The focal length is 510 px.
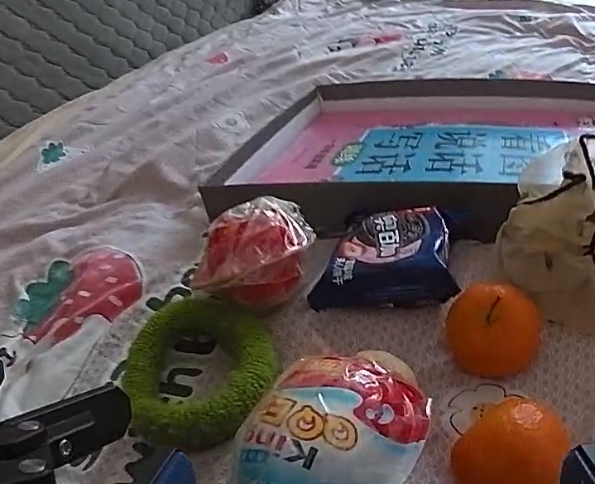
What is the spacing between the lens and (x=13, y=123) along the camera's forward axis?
2.435 ft

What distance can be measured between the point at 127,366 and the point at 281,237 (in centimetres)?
9.0

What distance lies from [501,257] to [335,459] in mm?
136

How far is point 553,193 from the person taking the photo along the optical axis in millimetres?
189

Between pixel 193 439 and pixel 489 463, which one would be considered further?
pixel 193 439

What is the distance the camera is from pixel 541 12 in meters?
0.780

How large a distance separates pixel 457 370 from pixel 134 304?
174 mm

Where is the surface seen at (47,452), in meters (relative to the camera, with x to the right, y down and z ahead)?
(-0.070, 0.053, 0.117)

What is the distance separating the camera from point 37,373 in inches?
9.65

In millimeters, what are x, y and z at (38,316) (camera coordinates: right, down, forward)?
(-175, 43, 307)

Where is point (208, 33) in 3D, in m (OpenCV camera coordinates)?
(-0.242, -0.538, 1.228)

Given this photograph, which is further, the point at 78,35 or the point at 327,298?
the point at 78,35

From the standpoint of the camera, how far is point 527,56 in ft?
1.883

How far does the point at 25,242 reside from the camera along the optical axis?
0.378 metres

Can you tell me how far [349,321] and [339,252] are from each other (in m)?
0.033

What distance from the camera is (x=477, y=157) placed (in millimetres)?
348

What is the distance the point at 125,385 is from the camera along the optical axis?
207 mm

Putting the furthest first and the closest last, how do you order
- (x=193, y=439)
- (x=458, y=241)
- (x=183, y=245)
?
(x=183, y=245)
(x=458, y=241)
(x=193, y=439)

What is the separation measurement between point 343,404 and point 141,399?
4.15 inches

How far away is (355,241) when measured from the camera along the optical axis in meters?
0.246

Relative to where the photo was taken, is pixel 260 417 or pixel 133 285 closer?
pixel 260 417

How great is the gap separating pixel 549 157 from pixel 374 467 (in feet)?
0.541

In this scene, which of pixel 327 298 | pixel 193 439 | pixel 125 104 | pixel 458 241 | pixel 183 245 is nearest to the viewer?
pixel 193 439
